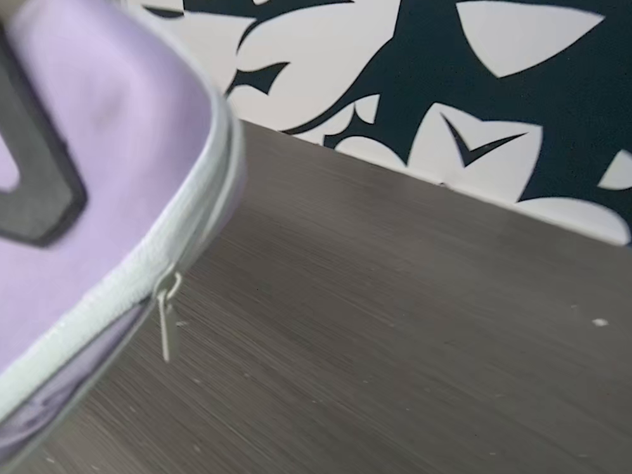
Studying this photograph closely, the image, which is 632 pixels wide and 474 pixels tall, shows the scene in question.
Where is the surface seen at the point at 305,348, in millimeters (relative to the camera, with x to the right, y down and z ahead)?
(-12, 89, 375)

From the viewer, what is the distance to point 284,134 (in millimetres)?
634

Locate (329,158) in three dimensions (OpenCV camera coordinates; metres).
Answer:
(0.011, -0.096, 0.597)

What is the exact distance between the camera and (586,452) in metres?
0.349

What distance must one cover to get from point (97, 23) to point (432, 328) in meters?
0.369

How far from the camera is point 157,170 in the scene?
0.086 metres

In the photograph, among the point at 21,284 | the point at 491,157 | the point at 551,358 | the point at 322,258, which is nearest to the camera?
the point at 21,284

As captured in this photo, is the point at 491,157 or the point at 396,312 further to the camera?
the point at 491,157

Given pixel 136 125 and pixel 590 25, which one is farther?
pixel 590 25

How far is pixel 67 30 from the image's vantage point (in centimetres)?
9.2

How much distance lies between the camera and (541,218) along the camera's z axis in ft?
1.854

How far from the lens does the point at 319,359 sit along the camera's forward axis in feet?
1.209

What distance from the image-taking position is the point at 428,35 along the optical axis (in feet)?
1.749

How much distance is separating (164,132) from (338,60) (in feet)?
1.781

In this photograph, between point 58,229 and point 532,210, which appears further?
point 532,210

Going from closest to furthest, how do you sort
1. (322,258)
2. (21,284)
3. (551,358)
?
(21,284) < (551,358) < (322,258)

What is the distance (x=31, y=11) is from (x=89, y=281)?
0.220ft

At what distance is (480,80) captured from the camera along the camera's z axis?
532 millimetres

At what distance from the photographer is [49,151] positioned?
8.2 cm

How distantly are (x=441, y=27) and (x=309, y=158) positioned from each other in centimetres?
19.1

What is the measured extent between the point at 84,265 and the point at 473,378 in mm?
353

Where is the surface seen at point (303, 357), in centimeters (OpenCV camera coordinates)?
(-1.3, 9.5, 36.7)
